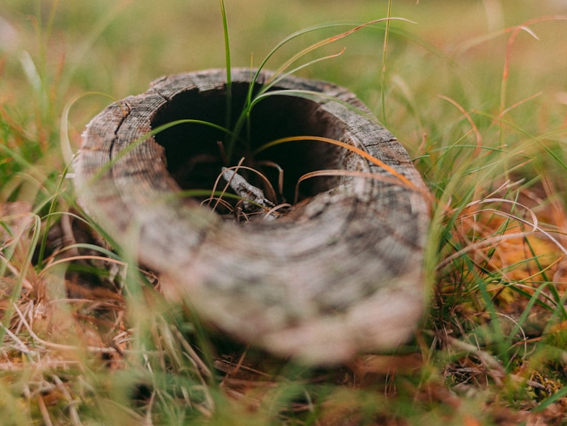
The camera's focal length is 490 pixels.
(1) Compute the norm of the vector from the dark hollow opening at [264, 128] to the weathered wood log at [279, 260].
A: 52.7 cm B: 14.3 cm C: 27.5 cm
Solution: B
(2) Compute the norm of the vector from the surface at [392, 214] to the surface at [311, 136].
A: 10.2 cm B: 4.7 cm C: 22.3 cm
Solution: A
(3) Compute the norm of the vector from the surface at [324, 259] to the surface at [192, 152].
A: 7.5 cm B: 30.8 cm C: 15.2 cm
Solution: C
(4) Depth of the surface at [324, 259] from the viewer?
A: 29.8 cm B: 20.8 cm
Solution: B
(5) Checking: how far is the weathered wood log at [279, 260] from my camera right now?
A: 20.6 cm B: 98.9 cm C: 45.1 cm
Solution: A
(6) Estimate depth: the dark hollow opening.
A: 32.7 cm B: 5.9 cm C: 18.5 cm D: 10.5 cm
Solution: A
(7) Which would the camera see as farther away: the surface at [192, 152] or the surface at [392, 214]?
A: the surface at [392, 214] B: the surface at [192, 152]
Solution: B
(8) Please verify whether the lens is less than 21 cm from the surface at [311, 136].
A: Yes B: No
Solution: B
